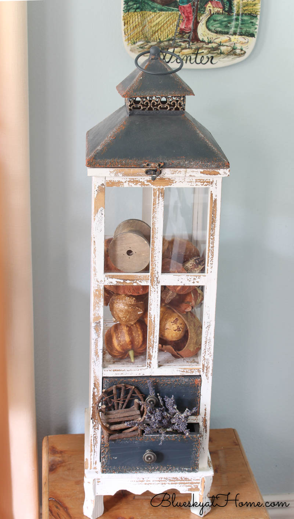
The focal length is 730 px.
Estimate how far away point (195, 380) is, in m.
1.288
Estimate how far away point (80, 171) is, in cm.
145.6
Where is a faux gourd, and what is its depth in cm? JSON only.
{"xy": [126, 340], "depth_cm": 127.1}
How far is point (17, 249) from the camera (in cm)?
137.8
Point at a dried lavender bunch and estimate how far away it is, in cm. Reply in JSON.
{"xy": [164, 417], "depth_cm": 126.8}
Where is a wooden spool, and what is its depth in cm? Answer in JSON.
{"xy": [131, 246], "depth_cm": 121.9}
